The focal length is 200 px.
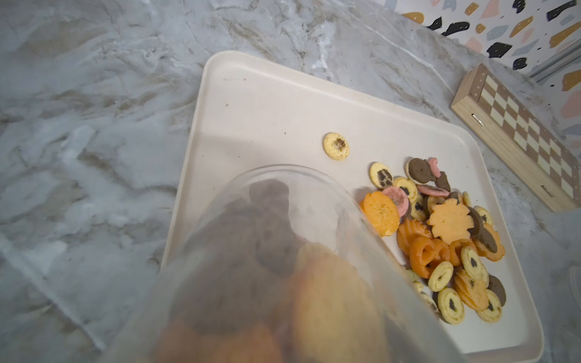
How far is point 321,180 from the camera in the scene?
7.67 inches

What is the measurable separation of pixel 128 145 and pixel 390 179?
0.247 m

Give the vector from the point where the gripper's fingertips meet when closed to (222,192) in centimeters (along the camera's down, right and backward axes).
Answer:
(-4.8, -5.1, -6.4)

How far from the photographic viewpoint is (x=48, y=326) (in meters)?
0.111

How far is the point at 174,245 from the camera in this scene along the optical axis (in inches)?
5.38

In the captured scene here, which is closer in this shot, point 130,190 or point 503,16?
point 130,190

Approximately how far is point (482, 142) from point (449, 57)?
18.1 centimetres

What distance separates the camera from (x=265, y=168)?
182 millimetres

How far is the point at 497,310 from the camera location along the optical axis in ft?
0.703

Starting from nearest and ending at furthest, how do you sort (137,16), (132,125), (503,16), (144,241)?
(144,241), (132,125), (137,16), (503,16)

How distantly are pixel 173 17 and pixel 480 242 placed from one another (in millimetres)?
399

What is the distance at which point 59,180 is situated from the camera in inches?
5.21

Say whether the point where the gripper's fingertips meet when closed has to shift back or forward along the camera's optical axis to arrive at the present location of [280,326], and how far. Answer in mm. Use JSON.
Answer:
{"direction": "back", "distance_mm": 43}

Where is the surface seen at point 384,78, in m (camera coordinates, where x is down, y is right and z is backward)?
(-0.152, 0.143, -0.298)

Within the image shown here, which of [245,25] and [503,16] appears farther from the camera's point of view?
[503,16]

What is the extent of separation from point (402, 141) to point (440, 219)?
0.334 ft

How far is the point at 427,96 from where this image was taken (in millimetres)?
324

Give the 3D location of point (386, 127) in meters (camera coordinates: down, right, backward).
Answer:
(-0.074, 0.127, -0.259)

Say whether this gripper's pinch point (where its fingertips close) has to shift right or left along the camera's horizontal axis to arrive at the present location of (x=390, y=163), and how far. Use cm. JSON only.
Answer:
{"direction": "right", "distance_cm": 12.2}

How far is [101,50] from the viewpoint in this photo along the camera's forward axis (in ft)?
0.554

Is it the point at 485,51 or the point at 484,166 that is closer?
the point at 484,166

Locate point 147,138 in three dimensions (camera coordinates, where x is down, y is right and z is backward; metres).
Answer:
(-0.037, -0.109, -0.159)

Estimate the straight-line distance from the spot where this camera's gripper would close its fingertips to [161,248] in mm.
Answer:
98

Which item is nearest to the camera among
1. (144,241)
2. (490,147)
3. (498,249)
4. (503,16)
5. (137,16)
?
(144,241)

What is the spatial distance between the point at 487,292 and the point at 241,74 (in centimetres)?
33.4

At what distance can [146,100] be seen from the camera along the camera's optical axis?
168 millimetres

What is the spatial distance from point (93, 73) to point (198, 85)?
0.076 metres
